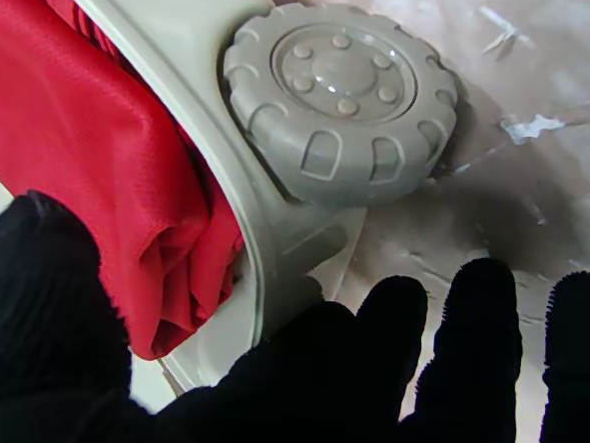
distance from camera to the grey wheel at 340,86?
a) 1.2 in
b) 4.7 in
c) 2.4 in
b
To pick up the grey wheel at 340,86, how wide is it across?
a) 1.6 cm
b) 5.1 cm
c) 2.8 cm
b
